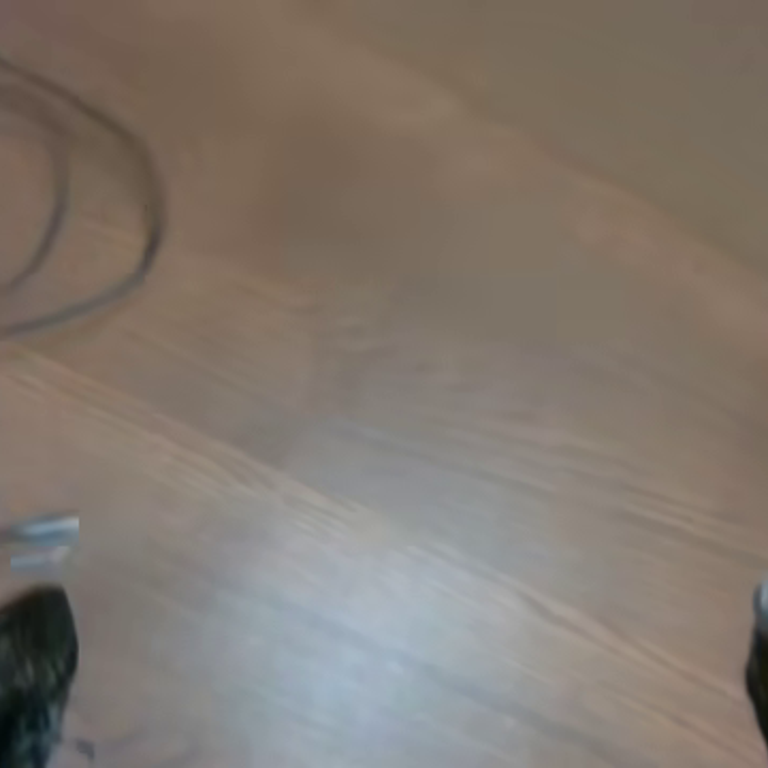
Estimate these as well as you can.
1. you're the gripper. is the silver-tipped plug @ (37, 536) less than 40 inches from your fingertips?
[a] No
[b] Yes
b
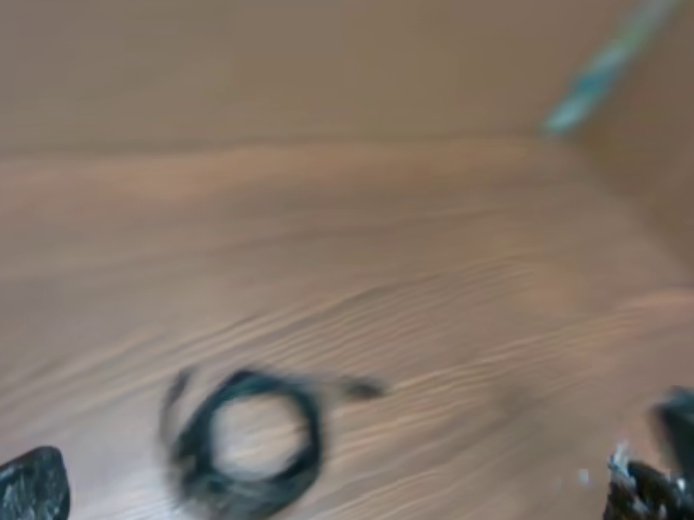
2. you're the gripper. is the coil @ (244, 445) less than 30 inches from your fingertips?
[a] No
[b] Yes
b
